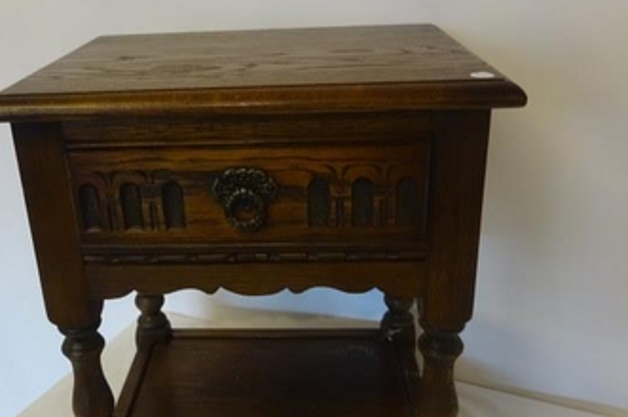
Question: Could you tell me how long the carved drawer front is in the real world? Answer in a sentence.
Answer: It measures roughly 31.5 cm.

